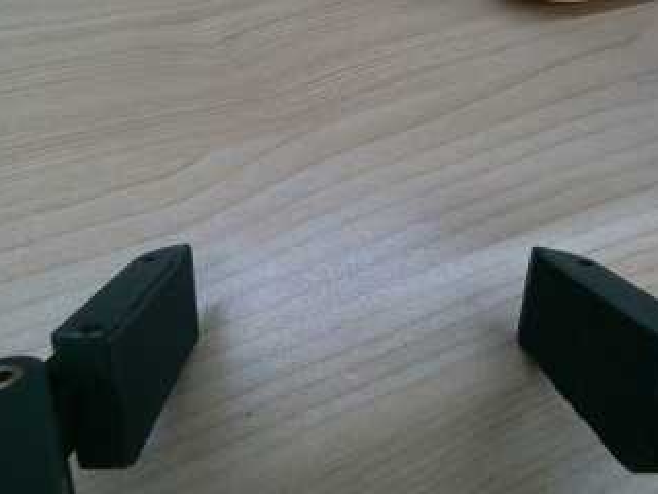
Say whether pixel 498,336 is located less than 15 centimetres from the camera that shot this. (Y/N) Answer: Y
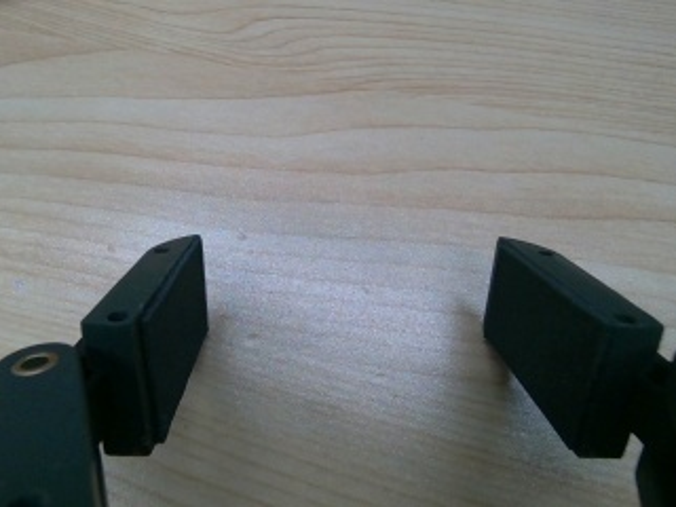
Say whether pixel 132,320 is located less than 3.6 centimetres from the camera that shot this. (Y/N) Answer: N
